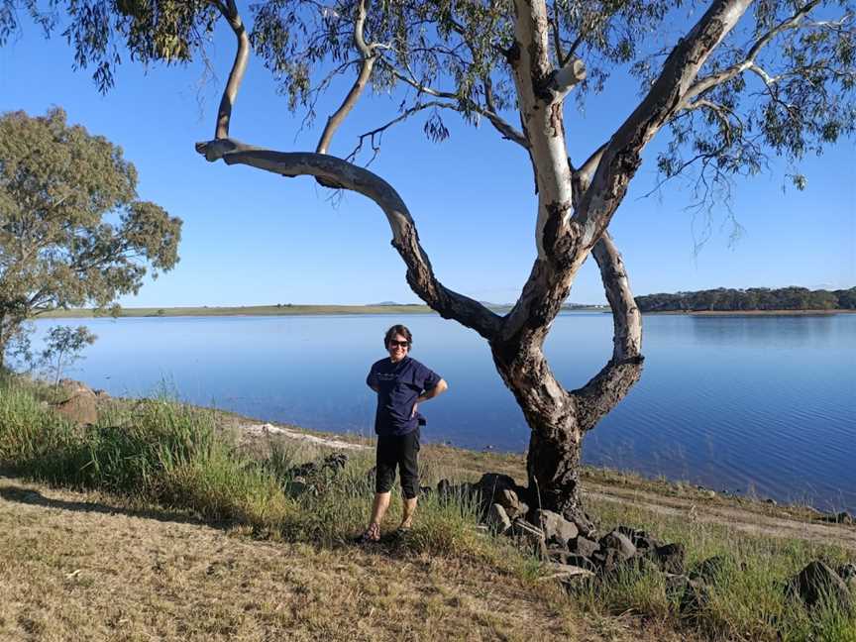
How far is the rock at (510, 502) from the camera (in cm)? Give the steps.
Opposite edges: (499, 490), (524, 517)
Real size ≈ 29.8 cm
Size in the image = √((524 - 499)² + (517 - 490)²) = 37 px
Focal length ≈ 620 px
Depth = focal length × real size / size in the image = 620 × 29.8 / 37 = 499.4 cm
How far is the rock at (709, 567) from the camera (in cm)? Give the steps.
Opposite edges: (690, 570), (723, 570)
Real size ≈ 19.6 cm
Size in the image = 723 - 690 = 33 px
Depth = focal length × real size / size in the image = 620 × 19.6 / 33 = 368.2 cm
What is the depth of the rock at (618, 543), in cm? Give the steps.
Opposite edges: (603, 536), (634, 556)
Real size ≈ 26.1 cm
Size in the image = √((634 - 603)² + (556 - 536)²) = 37 px
Depth = focal length × real size / size in the image = 620 × 26.1 / 37 = 437.4 cm
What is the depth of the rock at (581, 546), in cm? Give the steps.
Opposite edges: (570, 539), (597, 550)
Real size ≈ 21.1 cm
Size in the image = √((597 - 570)² + (550 - 539)²) = 29 px
Depth = focal length × real size / size in the image = 620 × 21.1 / 29 = 451.1 cm
